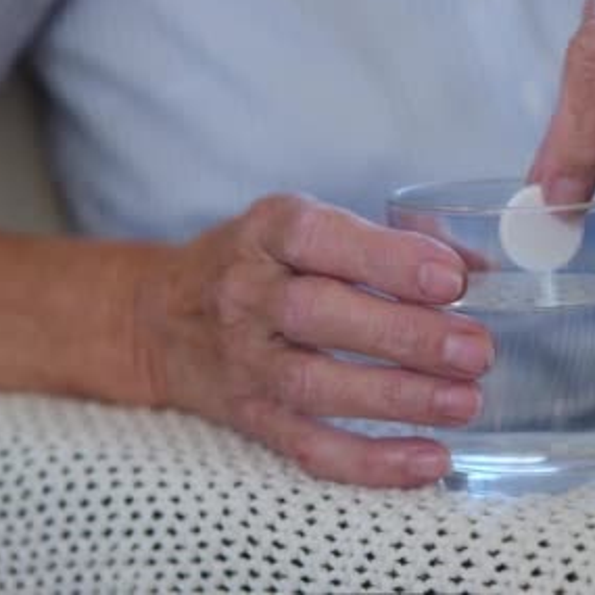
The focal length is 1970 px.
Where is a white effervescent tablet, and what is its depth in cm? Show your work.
Location: (537, 232)
Endpoints: (508, 203), (566, 262)
Span in pixels = √((566 - 508)² + (262 - 203)²) = 83 px
Real span ≈ 2.5 cm
Distance = focal length × real span / span in pixels = 1970 × 2.5 / 83 = 59.3 cm
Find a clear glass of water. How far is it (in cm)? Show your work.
Location: (548, 335)
Endpoints: (522, 184), (564, 489)
Span in pixels = √((564 - 522)² + (489 - 184)²) = 308 px
Real span ≈ 9.4 cm
Distance = focal length × real span / span in pixels = 1970 × 9.4 / 308 = 60.1 cm
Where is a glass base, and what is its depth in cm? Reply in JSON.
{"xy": [531, 472], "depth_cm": 61.3}
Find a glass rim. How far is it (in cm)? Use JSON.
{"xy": [474, 209], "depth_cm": 58.7}
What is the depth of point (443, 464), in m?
0.617
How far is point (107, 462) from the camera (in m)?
0.648
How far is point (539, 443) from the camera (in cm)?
60.6
